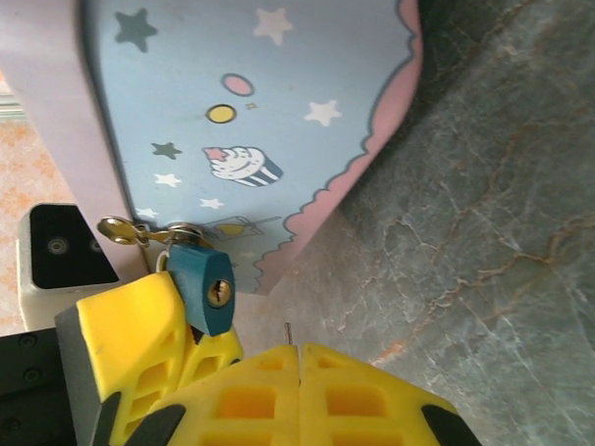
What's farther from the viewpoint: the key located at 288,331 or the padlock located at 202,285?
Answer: the key
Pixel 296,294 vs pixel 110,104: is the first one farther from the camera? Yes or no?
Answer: yes
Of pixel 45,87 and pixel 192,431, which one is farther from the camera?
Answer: pixel 45,87
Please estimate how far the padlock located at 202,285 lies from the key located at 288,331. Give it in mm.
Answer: roughly 215 mm
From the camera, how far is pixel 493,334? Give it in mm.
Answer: roughly 113 mm
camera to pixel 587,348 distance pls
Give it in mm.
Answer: roughly 87 mm
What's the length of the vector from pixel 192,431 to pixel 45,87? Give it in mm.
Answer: roughly 77 mm
